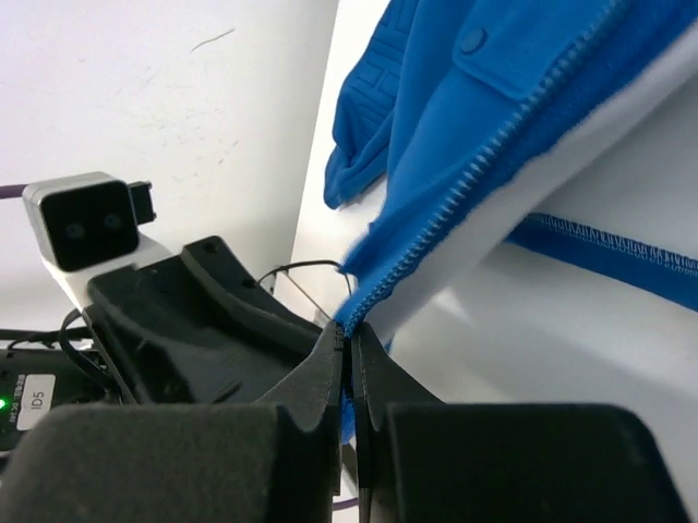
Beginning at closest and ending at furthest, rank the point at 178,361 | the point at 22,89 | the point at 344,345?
the point at 344,345 → the point at 178,361 → the point at 22,89

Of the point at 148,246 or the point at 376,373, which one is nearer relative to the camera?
the point at 376,373

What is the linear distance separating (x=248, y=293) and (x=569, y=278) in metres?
0.18

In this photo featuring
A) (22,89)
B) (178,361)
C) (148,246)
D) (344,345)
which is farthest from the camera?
(22,89)

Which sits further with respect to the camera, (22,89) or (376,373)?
(22,89)

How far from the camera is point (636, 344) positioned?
205mm

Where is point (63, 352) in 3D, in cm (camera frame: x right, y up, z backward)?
(-16.7, -5.1, -24.4)

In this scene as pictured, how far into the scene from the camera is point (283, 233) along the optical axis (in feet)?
2.73

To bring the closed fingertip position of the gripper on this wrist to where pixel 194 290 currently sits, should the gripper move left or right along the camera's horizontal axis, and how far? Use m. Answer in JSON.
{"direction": "left", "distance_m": 0.075}

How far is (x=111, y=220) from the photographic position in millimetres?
220

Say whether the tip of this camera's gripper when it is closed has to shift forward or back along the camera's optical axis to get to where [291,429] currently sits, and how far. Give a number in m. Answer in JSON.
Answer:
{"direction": "back", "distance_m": 0.110}

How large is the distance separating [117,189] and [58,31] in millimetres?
554

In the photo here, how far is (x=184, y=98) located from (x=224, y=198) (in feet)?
0.57

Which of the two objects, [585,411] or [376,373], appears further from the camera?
[376,373]

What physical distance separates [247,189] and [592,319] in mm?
656

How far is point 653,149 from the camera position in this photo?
0.661ft

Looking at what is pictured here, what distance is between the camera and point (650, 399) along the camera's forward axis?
19.8 centimetres

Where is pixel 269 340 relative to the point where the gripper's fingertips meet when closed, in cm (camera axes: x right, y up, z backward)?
(-3.4, -0.9, -3.5)

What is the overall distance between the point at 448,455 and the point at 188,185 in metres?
0.77

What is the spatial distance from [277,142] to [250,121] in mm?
58

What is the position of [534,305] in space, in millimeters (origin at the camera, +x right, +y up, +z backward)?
(110, -25, -261)

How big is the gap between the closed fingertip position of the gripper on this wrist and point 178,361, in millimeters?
76

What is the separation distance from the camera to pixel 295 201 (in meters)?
0.82

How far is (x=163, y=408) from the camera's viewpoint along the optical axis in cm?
3.4

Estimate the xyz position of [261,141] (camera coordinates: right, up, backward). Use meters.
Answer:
(-0.164, 0.218, -0.755)

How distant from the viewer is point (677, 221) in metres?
0.19

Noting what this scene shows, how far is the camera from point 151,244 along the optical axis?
23.9cm
